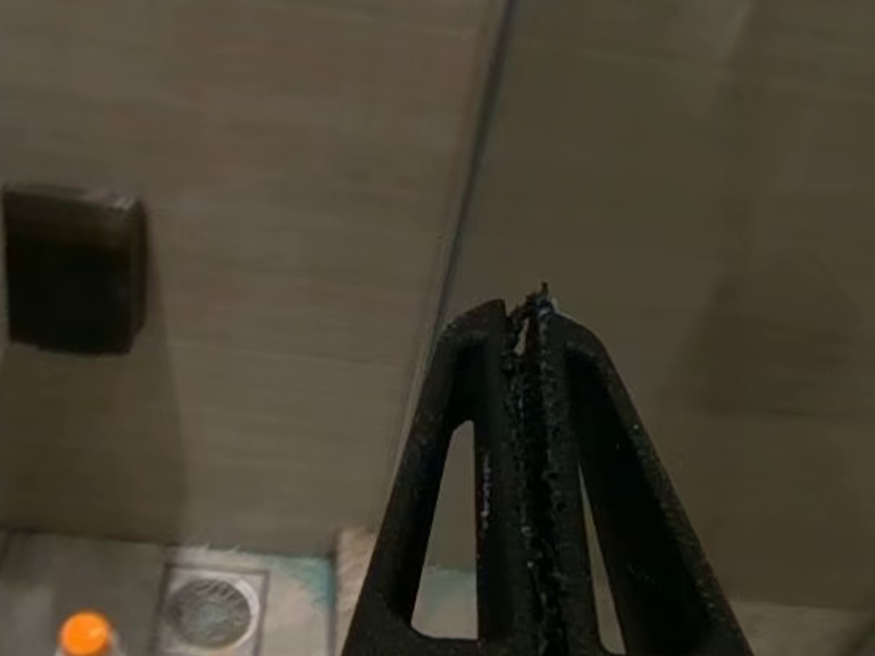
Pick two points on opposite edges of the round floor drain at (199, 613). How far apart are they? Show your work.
True size ~ 8.5 cm
Endpoints: (165, 613), (251, 613)
Size in pixels = 251 - 165 = 86 px
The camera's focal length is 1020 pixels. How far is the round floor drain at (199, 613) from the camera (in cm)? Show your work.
Distance = focal length * true size / size in pixels = 1020 * 8.5 / 86 = 100.8 cm
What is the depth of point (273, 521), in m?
0.99
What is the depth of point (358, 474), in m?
0.93
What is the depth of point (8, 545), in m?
1.01
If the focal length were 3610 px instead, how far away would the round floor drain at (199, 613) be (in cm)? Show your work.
Distance = focal length * true size / size in pixels = 3610 * 8.5 / 86 = 356.8 cm
